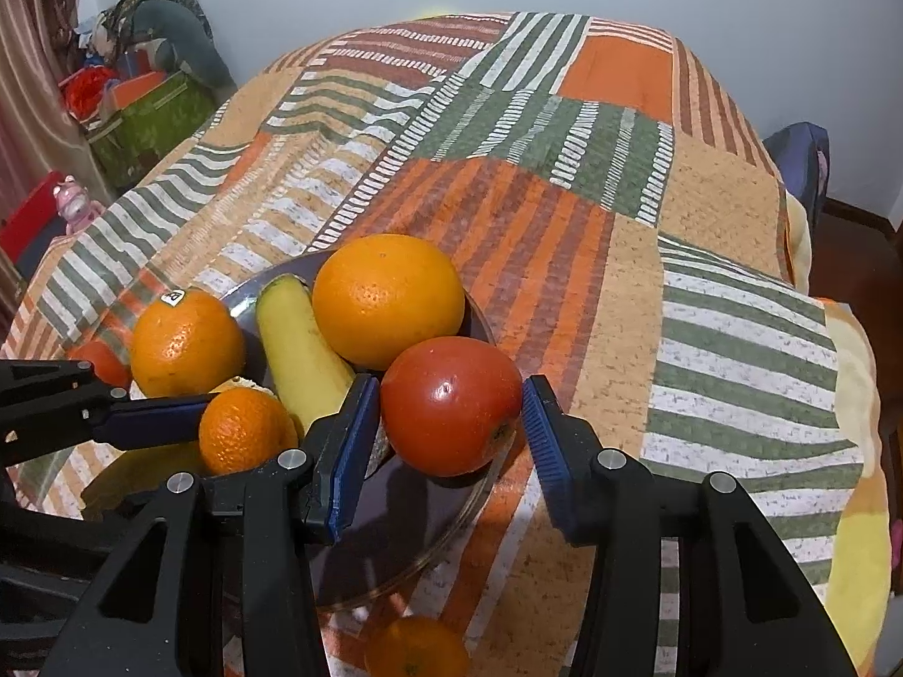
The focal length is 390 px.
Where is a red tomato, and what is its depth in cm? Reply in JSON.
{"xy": [450, 396], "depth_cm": 10.5}
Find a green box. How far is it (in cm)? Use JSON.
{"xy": [140, 133], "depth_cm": 95.6}
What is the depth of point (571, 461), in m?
0.076
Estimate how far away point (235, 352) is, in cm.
16.8
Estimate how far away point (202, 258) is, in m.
0.269
